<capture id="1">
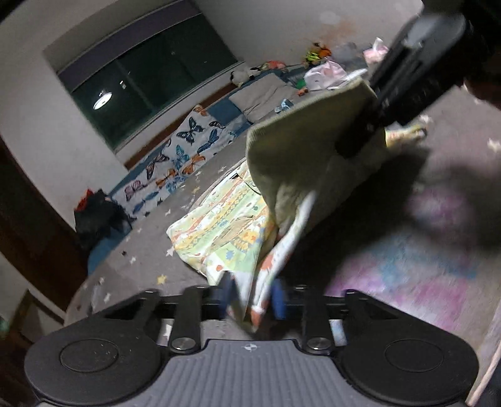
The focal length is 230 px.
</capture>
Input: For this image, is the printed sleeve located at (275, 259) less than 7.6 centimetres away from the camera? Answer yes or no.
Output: No.
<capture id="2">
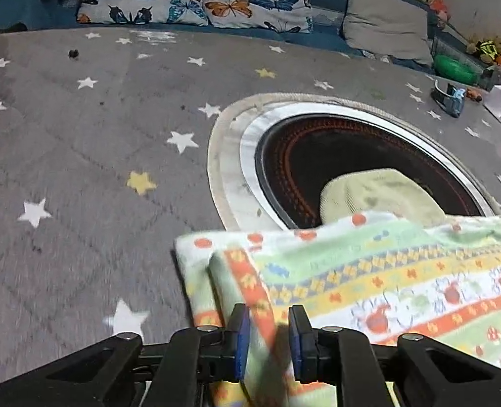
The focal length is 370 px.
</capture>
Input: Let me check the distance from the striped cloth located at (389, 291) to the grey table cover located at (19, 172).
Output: Approximately 25.4 centimetres.
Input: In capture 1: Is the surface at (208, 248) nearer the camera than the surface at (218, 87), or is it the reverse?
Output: The surface at (208, 248).
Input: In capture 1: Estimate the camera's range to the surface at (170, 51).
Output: Approximately 227.2 centimetres.
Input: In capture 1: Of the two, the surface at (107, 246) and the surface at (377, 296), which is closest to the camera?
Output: The surface at (377, 296).
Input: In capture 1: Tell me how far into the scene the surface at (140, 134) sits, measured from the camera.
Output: Approximately 223.9 centimetres.
